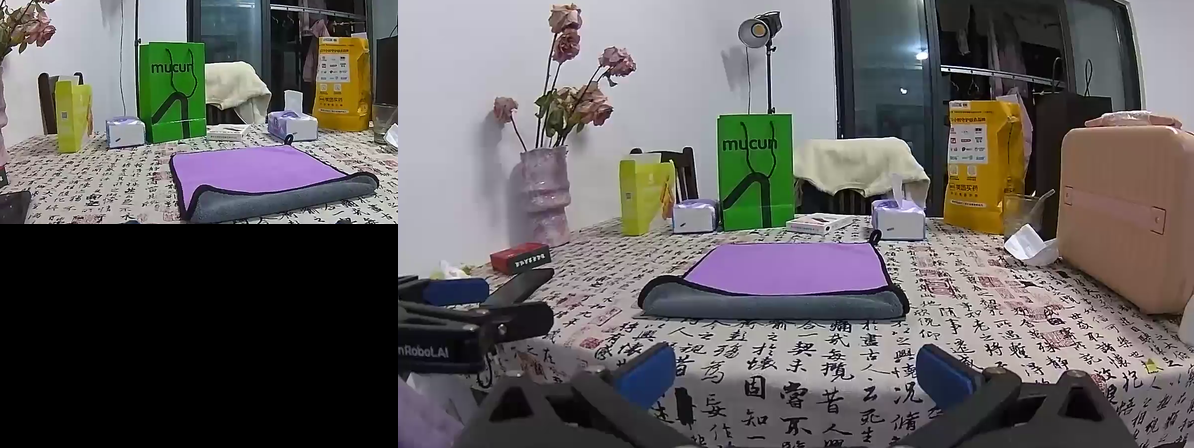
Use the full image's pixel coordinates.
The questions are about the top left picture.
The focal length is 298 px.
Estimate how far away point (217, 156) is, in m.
0.62
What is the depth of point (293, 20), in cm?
325.5
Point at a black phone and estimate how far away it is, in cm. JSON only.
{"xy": [1, 218], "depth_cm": 29.4}
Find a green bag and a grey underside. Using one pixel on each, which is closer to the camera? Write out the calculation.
Green bag: pixel (172, 91), depth ≈ 77.0 cm
Grey underside: pixel (273, 202), depth ≈ 37.2 cm
Compare the depths: 37.2 < 77.0
Closer: grey underside
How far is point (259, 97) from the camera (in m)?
1.75
